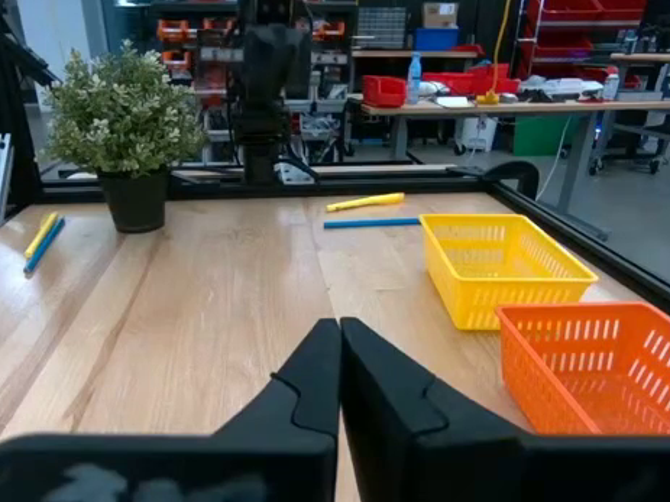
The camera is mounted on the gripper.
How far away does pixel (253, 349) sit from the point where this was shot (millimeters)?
Around 375 mm.
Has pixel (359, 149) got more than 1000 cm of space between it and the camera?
no
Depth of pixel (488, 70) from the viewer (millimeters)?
Close to 2698 mm.
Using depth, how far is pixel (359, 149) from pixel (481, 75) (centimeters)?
About 202.5 cm.
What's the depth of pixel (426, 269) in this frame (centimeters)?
It's 52.1 cm away.
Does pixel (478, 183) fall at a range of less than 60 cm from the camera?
no
